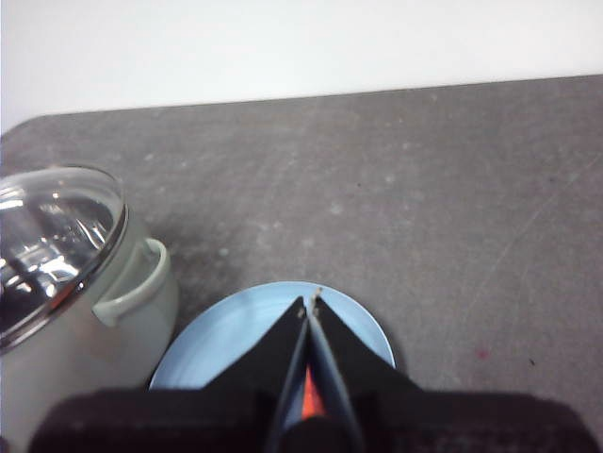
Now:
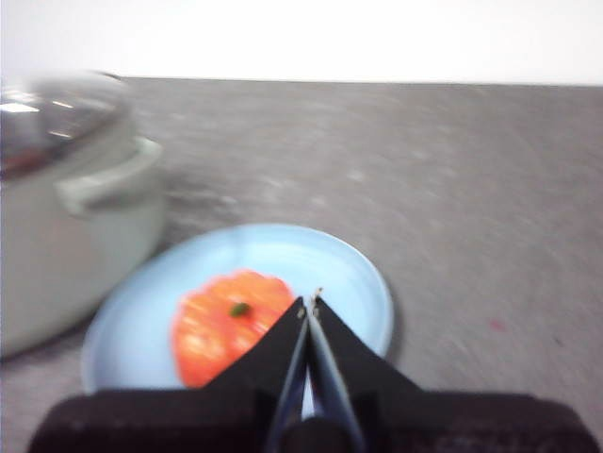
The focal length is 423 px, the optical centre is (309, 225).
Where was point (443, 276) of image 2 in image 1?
[431, 311]
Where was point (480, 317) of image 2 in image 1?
[467, 348]
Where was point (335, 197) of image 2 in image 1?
[322, 237]
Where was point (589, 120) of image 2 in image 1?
[535, 121]
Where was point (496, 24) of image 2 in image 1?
[440, 30]
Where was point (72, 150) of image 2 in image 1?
[98, 274]
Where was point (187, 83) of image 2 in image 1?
[147, 113]
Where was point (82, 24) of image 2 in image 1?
[26, 63]
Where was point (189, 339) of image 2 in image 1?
hidden
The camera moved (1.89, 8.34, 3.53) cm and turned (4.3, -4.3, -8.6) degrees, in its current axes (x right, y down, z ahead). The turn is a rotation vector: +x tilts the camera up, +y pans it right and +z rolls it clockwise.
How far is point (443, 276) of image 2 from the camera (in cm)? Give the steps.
Same point in image 1: (431, 311)
Lens distortion: small
With the camera's turn undone = (431, 311) rotated by (-4.3, 4.3, 8.6) degrees = (451, 368)
Shift in y = 368 − 276 = 92 px
Pixels from centre = 368 − 225 = 143 px
Depth = (focal length × move down − pixels from centre × move ahead) / shift = (423 × 8.34 − 143 × 3.53) / 92 = (3527.82 − 504.79) / 92 = 3023.03 / 92 = 32.9 cm
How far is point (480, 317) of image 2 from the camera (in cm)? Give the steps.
Same point in image 1: (467, 348)
Lens distortion: small
With the camera's turn undone = (467, 348) rotated by (-4.3, 4.3, 8.6) degrees = (485, 414)
Shift in y = 414 − 317 = 97 px
Pixels from centre = 414 − 225 = 189 px
Depth = (focal length × move down − pixels from centre × move ahead) / shift = (423 × 8.34 − 189 × 3.53) / 97 = (3527.82 − 667.17) / 97 = 2860.65 / 97 = 29.5 cm
